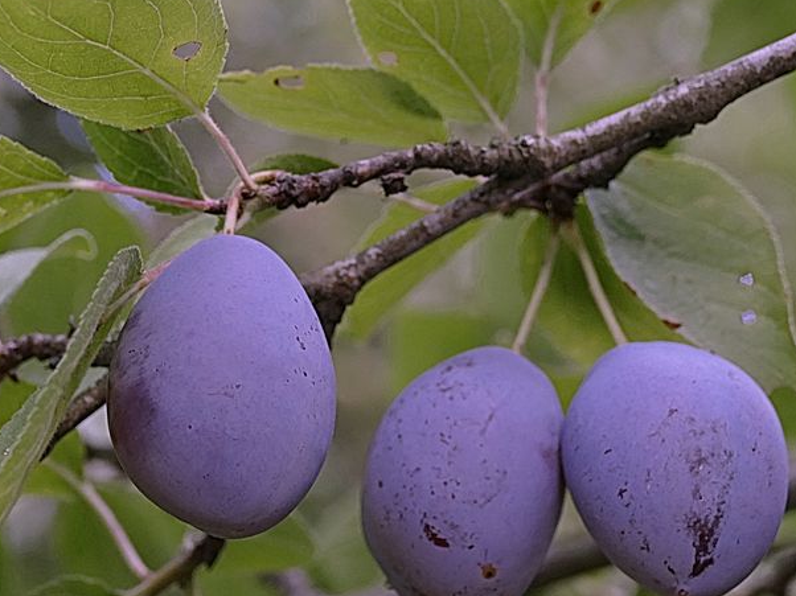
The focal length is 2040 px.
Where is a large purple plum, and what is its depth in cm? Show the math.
Position in the image: (224, 389)
Edge pixels: (221, 537), (224, 235)
Size in the image = √((224 − 221)² + (537 − 235)²) = 302 px
True size ≈ 4.2 cm
Depth = focal length × true size / size in the image = 2040 × 4.2 / 302 = 28.4 cm
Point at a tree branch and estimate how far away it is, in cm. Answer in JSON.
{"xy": [332, 295], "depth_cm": 32.2}
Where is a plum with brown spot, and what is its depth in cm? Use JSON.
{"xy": [464, 485], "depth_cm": 31.0}
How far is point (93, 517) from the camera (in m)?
0.43
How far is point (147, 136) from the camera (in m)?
0.32
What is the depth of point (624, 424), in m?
0.31
